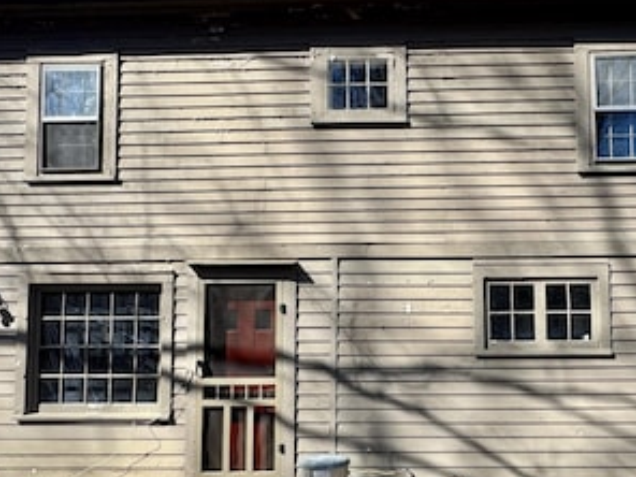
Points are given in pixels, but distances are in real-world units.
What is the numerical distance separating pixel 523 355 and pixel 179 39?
17.3 feet

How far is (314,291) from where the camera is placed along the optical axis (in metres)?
7.09

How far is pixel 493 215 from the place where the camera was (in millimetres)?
6831

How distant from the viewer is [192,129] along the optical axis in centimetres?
778

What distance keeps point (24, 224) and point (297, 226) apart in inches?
122

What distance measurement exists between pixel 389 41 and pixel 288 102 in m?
1.32

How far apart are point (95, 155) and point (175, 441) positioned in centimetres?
337

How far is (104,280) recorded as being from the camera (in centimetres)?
761

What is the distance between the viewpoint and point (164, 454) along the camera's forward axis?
23.4 feet

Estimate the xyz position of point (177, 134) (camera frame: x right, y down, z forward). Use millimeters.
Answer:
(-1506, -1122, 7805)

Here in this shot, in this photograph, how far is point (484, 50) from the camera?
7224 millimetres

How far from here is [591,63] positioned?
273 inches

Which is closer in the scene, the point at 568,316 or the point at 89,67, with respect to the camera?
the point at 568,316

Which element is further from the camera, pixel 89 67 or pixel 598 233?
pixel 89 67

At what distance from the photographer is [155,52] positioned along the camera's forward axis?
8021 mm

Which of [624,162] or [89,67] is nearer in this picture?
[624,162]

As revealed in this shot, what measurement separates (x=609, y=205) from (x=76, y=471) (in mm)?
6610

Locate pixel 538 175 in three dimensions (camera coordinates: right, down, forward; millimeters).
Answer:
(2453, -707, 6826)

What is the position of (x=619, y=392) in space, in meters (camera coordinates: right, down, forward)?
(3.25, 1.63, 6.18)

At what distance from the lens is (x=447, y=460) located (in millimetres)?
6460

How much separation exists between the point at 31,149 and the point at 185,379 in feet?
10.4
